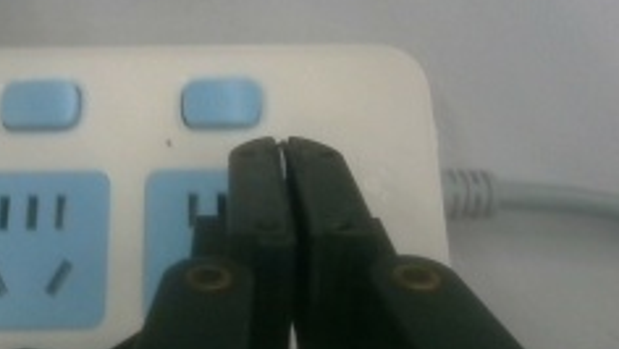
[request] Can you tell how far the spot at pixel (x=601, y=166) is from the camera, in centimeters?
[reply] The spot at pixel (x=601, y=166) has a depth from the camera of 17.6 centimeters.
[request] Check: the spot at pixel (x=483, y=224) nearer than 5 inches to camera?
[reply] No.
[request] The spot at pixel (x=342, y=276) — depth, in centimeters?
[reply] From the viewpoint of this photo, the spot at pixel (x=342, y=276) is 7.6 centimeters away.
